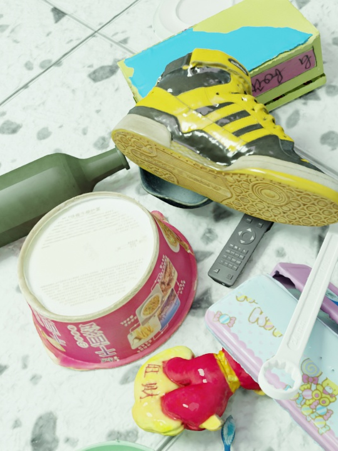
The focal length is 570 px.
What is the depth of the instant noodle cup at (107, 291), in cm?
56.5
